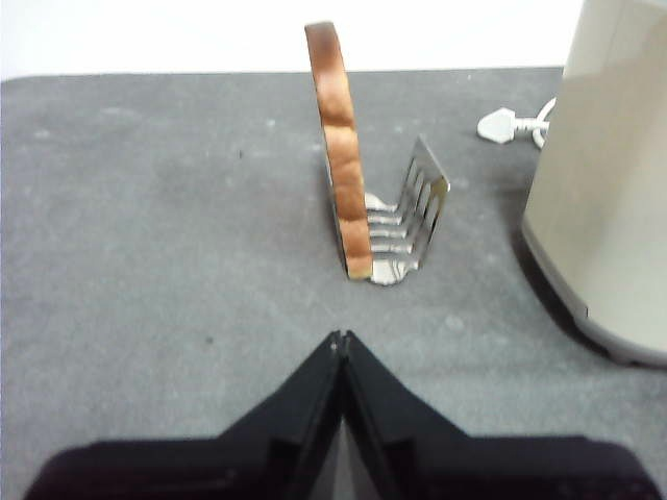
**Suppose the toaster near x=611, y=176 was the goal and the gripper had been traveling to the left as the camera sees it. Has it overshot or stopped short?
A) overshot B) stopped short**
A

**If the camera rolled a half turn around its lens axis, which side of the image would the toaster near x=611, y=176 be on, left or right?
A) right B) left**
B

